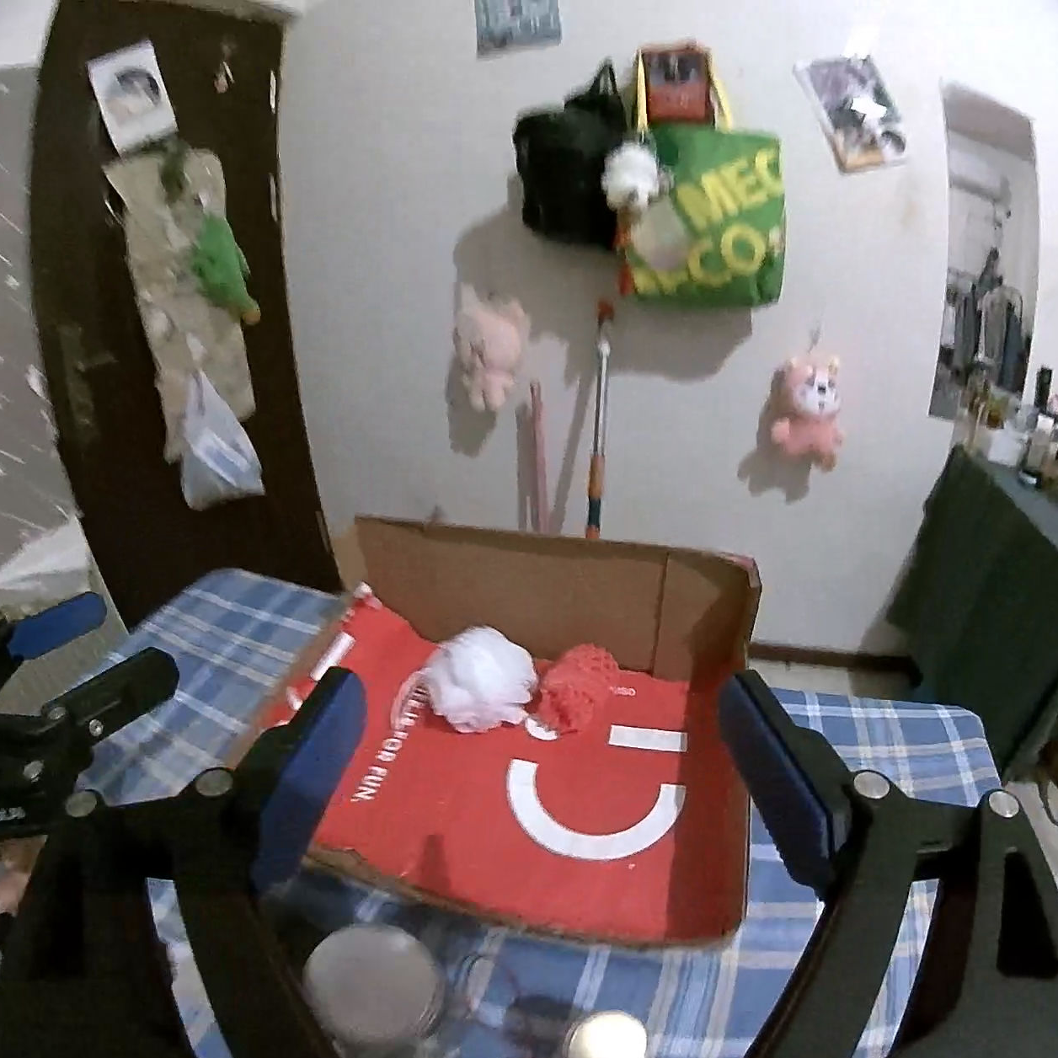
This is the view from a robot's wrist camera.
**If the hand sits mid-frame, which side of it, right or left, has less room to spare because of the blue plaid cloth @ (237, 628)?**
left

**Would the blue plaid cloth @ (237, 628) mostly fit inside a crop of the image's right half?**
no

